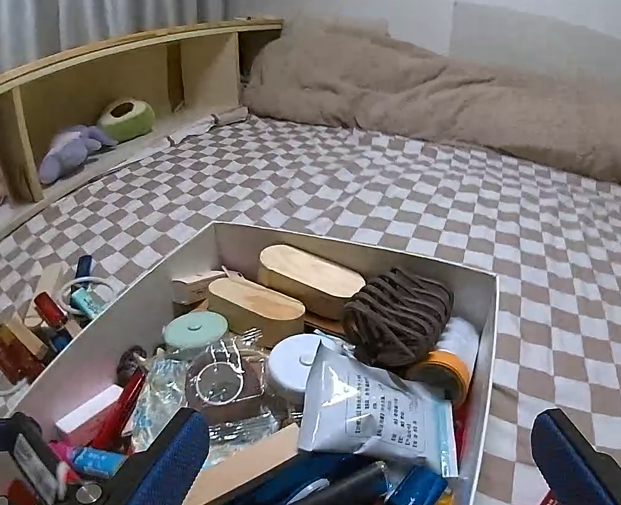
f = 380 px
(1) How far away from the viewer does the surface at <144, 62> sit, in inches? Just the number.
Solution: 40.5
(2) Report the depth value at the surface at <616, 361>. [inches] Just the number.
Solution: 11.8
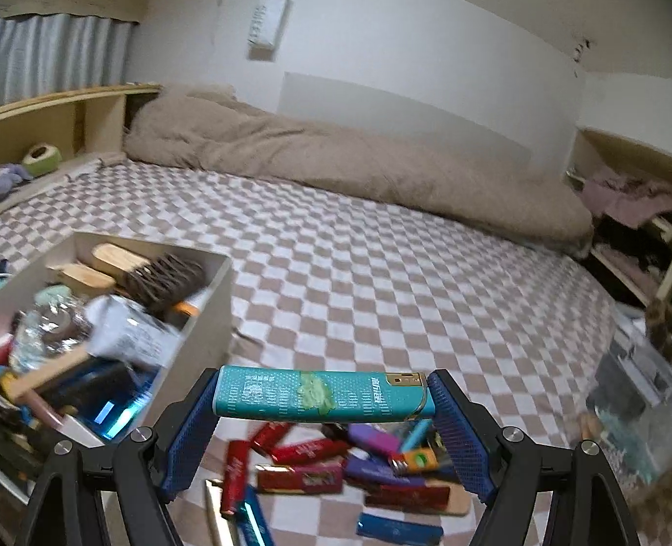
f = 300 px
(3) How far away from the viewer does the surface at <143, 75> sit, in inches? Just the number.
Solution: 40.8
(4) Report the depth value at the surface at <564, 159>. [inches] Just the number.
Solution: 43.8
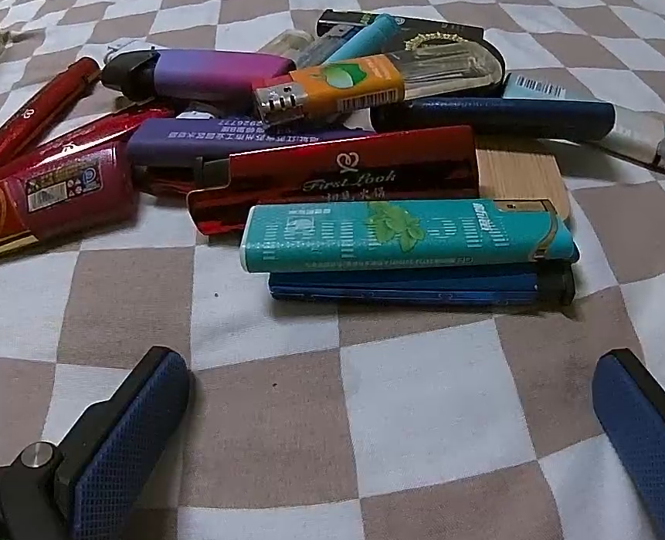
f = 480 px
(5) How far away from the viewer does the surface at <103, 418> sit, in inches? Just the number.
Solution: 3.3
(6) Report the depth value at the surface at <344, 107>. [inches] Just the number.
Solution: 5.4
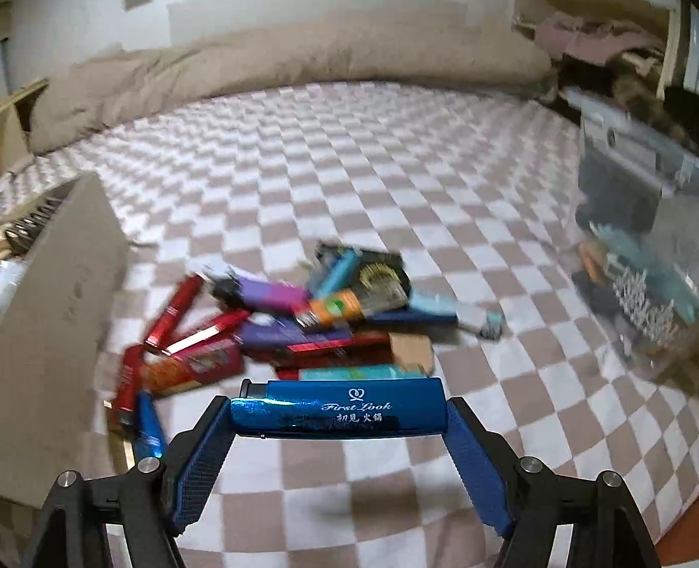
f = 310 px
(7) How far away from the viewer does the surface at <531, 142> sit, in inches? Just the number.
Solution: 22.7
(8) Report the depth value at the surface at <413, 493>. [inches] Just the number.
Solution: 5.9
